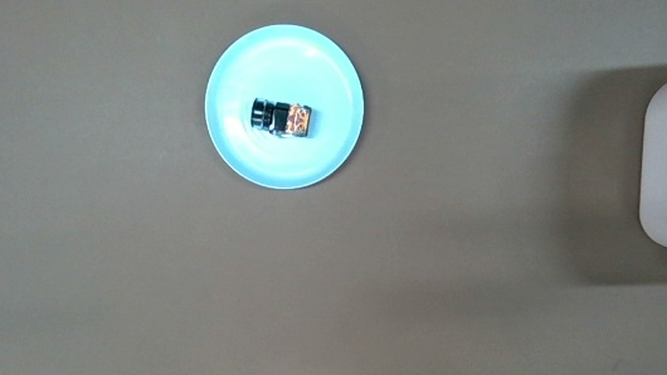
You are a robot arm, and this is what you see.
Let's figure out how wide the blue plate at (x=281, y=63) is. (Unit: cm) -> 18.4 centimeters
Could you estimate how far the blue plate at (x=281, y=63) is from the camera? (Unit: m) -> 0.566 meters
